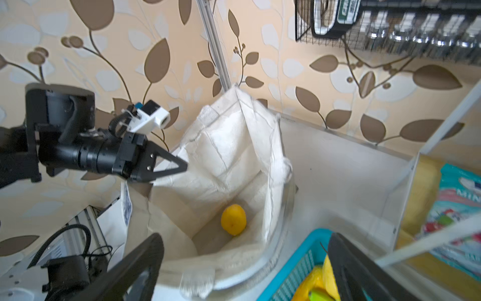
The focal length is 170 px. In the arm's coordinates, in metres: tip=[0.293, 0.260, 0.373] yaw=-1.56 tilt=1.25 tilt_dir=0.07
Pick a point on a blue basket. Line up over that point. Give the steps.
Blue basket: pixel (309, 254)
Going straight down, the gripper lands at: (273, 294)
Offset right in the image ≈ 0.076 m
Offset up in the image ≈ 0.056 m
Image right, in the arm's axes = (cos(yaw), sin(yaw)) = (cos(-1.56), sin(-1.56)) = (0.011, -1.000)
Image up, in the arm's axes = (-sin(yaw), cos(yaw)) = (1.000, 0.011)
Move = offset right × image right + offset up × image up = 0.076 × (0.011, -1.000) + 0.056 × (1.000, 0.011) = (0.057, -0.075) m
Target = tip + move = (0.293, 0.260) + (0.057, -0.075) = (0.350, 0.185) m
Distance to move = √(0.057² + (-0.075)²) = 0.094 m
Lined up already (within 0.02 m)? 0.094 ≥ 0.02, so no
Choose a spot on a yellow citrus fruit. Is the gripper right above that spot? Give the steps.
Yellow citrus fruit: pixel (233, 218)
Going straight down, the gripper lands at: (273, 294)
Offset right in the image ≈ -0.083 m
Offset up in the image ≈ 0.142 m
Image right, in the arm's axes = (cos(yaw), sin(yaw)) = (cos(-1.56), sin(-1.56)) = (0.011, -1.000)
Image up, in the arm's axes = (-sin(yaw), cos(yaw)) = (1.000, 0.011)
Move = offset right × image right + offset up × image up = -0.083 × (0.011, -1.000) + 0.142 × (1.000, 0.011) = (0.141, 0.085) m
Target = tip + move = (0.293, 0.260) + (0.141, 0.085) = (0.434, 0.345) m
Distance to move = √(0.141² + 0.085²) = 0.165 m
Lined up (within 0.02 m)? 0.165 ≥ 0.02, so no
